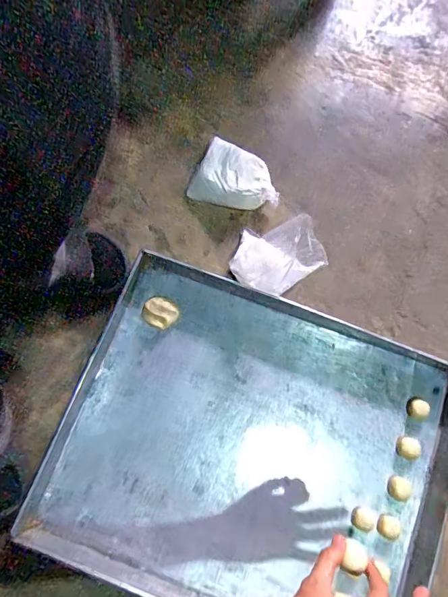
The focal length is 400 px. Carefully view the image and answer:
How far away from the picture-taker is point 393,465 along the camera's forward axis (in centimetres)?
56.9

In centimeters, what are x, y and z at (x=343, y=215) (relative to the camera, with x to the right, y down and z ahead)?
(19.7, -13.8, 66.4)

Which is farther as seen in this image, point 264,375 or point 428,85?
point 428,85

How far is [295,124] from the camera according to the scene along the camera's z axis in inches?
26.91

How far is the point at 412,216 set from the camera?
0.65 metres

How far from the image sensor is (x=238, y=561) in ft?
1.77

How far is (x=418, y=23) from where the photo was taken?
0.72m

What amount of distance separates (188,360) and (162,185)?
28.1cm

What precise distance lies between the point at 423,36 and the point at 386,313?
20.25 inches

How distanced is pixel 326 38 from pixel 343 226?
1.191 ft

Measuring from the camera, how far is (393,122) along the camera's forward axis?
68.4 centimetres

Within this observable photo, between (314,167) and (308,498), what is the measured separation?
0.52 m

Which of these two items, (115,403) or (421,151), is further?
(421,151)

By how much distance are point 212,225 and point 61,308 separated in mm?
261

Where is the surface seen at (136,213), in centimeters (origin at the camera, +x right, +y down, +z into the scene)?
(-13.6, -13.3, 62.4)

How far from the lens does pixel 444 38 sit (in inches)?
28.45

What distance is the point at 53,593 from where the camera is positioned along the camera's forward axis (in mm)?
540

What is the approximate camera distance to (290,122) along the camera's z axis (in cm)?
68.4

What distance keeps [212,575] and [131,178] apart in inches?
22.83

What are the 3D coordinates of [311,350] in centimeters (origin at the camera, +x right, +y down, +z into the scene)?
(13.2, 7.9, 60.6)
